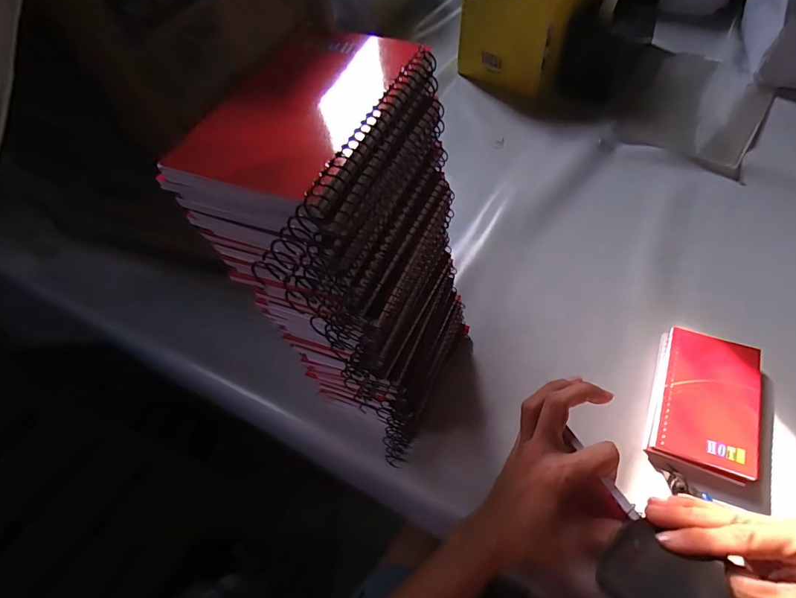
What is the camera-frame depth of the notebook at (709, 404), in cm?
38.9
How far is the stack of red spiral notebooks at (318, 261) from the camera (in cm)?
31.4
